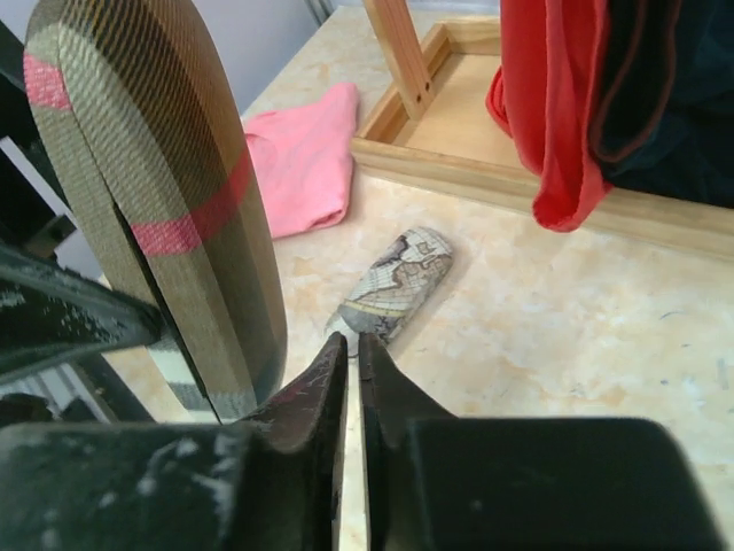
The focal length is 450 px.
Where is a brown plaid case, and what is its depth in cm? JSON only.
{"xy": [133, 108], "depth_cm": 9.1}
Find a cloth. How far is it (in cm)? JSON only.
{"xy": [299, 144], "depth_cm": 62.4}
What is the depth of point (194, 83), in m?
0.104
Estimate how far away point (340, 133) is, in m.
0.594
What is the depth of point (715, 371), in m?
0.334
